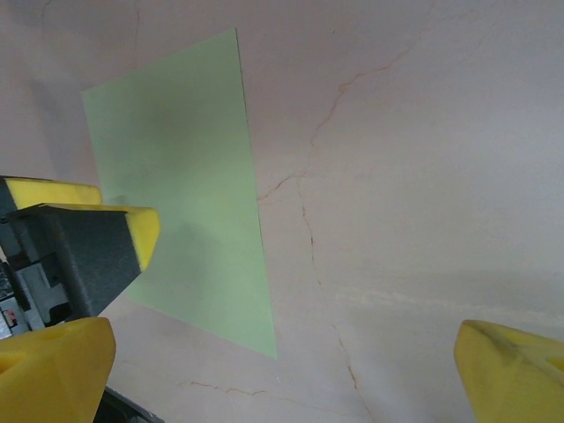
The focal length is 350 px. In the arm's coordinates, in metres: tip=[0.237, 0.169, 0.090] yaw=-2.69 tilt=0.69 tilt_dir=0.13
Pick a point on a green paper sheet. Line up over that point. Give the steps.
Green paper sheet: at (167, 122)
Where the gripper would land: (393, 251)
Offset right in the picture ≈ -0.160 m
Offset up in the picture ≈ 0.053 m
Picture right, in the arm's axes = (cos(yaw), sin(yaw)) = (cos(-2.69), sin(-2.69)) = (-0.900, -0.436)
Picture up, in the arm's axes = (-sin(yaw), cos(yaw)) = (0.436, -0.900)
Move = offset right * picture right + offset up * picture up = -0.160 * (-0.900, -0.436) + 0.053 * (0.436, -0.900) = (0.167, 0.022) m
New position = tip + move = (0.237, 0.169) + (0.167, 0.022) = (0.404, 0.191) m
Distance to move = sqrt(0.167^2 + 0.022^2) = 0.168 m
Lined up already (within 0.02 m)? 0.168 >= 0.02, so no
